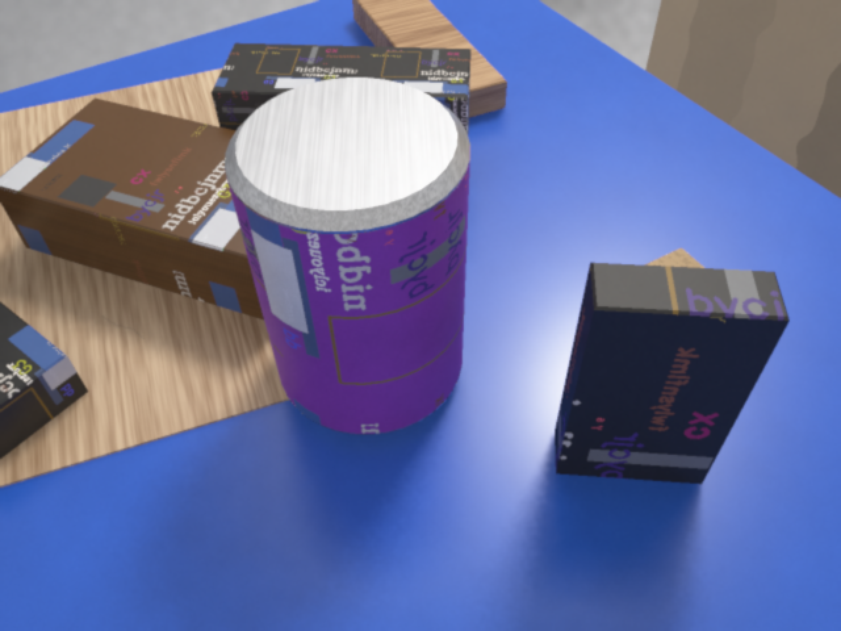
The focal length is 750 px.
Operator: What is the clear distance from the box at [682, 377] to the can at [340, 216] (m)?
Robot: Approximately 0.041 m
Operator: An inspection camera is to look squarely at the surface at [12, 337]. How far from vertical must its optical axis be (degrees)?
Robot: Approximately 0 degrees
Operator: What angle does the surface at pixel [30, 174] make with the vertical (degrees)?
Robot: Approximately 90 degrees
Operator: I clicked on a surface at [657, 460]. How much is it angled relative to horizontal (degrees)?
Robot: Approximately 90 degrees
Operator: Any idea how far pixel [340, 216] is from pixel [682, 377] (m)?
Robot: Approximately 0.112 m
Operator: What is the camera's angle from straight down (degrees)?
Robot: Approximately 41 degrees
